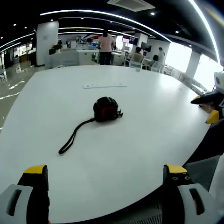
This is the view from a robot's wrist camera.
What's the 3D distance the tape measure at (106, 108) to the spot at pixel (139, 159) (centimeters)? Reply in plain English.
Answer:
The real-world distance between the tape measure at (106, 108) and the spot at pixel (139, 159) is approximately 19.4 centimetres.
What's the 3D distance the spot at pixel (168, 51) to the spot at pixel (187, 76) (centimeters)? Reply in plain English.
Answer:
The real-world distance between the spot at pixel (168, 51) and the spot at pixel (187, 76) is approximately 203.1 centimetres.
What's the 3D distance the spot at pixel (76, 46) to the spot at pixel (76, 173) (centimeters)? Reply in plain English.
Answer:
The real-world distance between the spot at pixel (76, 46) and the spot at pixel (76, 173) is approximately 641.9 centimetres.
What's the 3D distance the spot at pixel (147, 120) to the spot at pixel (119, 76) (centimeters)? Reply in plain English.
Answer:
The real-world distance between the spot at pixel (147, 120) and the spot at pixel (119, 76) is approximately 54.8 centimetres.
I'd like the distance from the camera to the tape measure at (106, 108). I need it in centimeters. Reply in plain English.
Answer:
By my estimate, the tape measure at (106, 108) is 33.0 centimetres from the camera.
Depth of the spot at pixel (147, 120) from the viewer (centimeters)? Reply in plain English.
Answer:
The estimated depth of the spot at pixel (147, 120) from the camera is 41.1 centimetres.
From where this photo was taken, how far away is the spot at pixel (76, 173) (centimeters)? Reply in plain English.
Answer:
By my estimate, the spot at pixel (76, 173) is 20.2 centimetres from the camera.
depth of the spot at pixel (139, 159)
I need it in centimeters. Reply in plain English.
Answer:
The depth at the spot at pixel (139, 159) is 26.3 centimetres.
